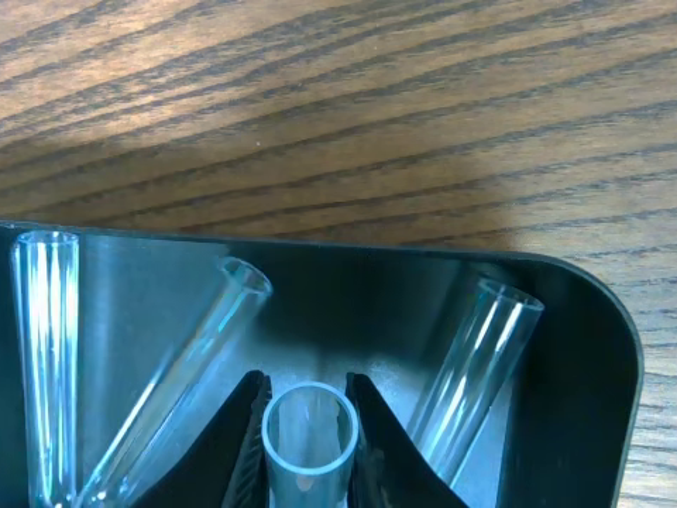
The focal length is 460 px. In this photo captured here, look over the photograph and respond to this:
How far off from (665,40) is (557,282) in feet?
0.209

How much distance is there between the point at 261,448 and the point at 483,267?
8.0 centimetres

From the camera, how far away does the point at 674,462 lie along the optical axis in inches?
5.28

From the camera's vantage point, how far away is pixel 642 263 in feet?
0.414

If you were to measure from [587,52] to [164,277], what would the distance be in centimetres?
13.4

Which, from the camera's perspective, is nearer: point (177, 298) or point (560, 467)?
point (560, 467)

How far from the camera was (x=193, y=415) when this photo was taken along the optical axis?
0.151 meters

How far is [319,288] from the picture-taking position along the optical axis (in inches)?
5.42

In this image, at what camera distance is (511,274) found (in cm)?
12.8

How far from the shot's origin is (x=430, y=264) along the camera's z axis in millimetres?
131

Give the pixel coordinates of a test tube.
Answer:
(309, 438)

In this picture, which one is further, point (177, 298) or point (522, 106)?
point (177, 298)

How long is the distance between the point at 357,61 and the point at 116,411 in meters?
0.139

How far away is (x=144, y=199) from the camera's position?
0.140m

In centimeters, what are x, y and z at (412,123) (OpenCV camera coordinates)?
(2.0, -3.5, 12.6)

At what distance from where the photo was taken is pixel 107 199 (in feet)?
0.465

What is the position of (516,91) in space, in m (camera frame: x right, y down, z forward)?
(0.046, -0.042, 0.124)
